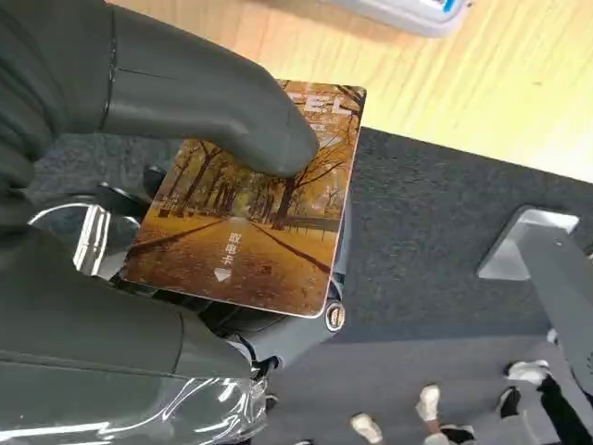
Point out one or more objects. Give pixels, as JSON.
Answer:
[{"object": "card", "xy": [250, 223]}]

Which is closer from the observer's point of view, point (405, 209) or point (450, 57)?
point (450, 57)

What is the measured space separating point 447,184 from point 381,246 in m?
0.284

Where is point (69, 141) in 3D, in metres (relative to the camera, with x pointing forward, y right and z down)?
(0.911, -0.510, -0.182)

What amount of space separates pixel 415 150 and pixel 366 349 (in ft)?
2.979

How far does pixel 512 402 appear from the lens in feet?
7.562

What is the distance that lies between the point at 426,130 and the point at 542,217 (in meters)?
1.409

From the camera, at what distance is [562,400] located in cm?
190.0

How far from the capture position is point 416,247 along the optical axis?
53.17 inches

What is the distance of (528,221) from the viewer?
136.5cm

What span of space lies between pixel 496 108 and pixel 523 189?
1273 mm

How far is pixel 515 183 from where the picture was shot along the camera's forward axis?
1284 millimetres

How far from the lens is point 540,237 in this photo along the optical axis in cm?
137.1

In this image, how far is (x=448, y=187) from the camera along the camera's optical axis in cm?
122.7

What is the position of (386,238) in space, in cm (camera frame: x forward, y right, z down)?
(129.3, 29.4, 5.3)

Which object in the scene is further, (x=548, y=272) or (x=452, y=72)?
(x=548, y=272)

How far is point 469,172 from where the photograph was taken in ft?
3.970
